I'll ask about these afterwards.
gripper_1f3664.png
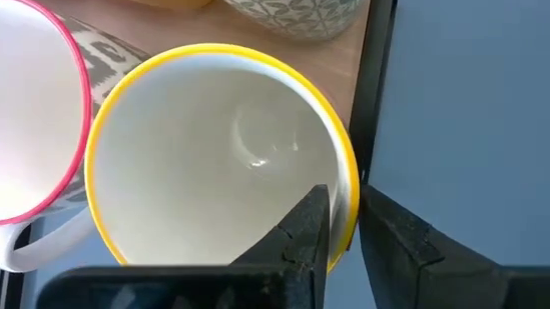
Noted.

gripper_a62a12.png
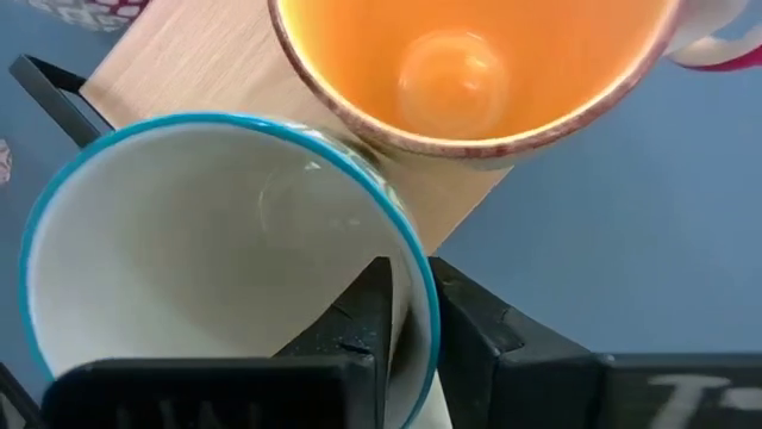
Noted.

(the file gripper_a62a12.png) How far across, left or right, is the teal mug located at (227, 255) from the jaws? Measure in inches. 2.6 left
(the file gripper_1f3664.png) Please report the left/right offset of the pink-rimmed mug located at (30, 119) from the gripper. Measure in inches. 5.2 left
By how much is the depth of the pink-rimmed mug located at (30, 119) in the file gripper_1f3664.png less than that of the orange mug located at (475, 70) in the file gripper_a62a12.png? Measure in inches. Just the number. 1.7
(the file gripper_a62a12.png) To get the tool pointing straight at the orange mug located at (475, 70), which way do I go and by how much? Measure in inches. 1.3 right and 2.2 up
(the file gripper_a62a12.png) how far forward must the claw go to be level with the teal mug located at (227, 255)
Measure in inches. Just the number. 1.1
